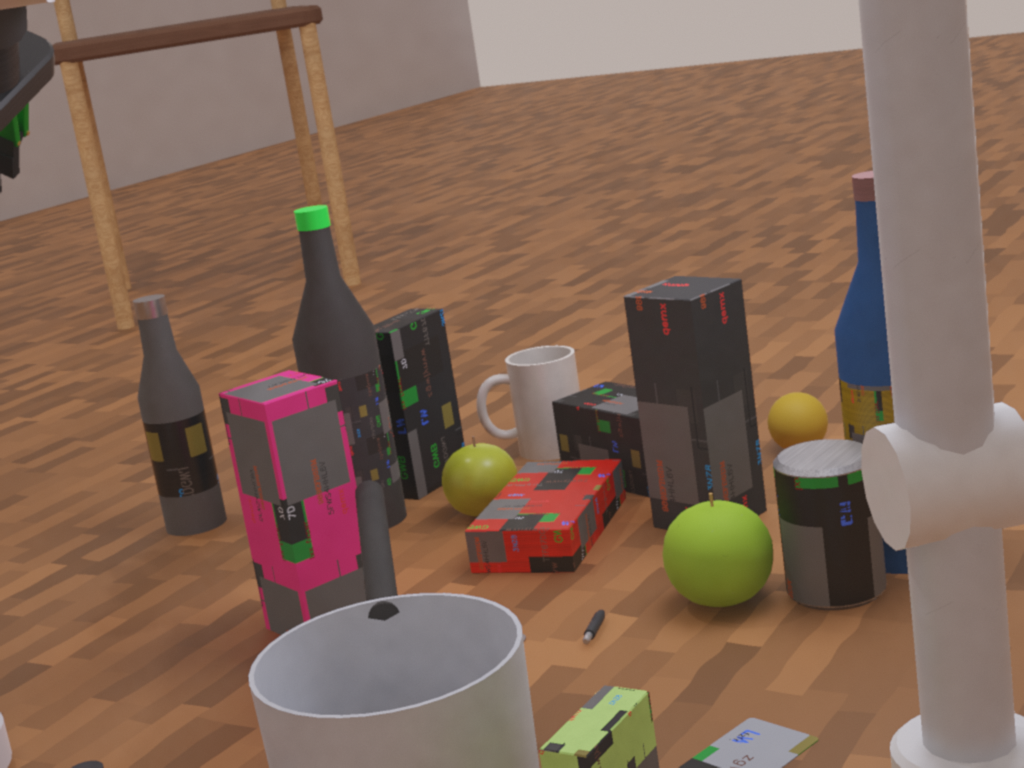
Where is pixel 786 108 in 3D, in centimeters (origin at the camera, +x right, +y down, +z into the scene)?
(72.2, -72.5, 411.6)

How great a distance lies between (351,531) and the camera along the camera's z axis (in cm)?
122.6

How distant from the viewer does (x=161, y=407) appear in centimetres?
148.5

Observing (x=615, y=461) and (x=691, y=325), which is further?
(x=615, y=461)

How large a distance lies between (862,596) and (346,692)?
0.382 m

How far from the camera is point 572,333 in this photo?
2081 millimetres

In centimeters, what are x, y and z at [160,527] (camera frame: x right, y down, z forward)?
(-34.9, 14.3, 155.6)

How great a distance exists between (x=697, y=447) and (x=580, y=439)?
210mm

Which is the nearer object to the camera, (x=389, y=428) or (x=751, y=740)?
(x=751, y=740)

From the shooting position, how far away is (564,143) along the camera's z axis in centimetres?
409.1

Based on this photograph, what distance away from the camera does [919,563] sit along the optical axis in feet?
2.749

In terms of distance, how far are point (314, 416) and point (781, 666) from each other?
394 mm

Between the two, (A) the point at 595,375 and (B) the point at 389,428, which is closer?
(B) the point at 389,428

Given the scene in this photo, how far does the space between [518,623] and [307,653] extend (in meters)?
0.150

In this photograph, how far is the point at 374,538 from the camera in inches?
44.00

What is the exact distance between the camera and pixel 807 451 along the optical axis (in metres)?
1.159

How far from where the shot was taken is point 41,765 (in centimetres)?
109.4

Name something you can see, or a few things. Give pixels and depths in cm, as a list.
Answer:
- can (827, 526): 112.5 cm
- mug (533, 398): 156.5 cm
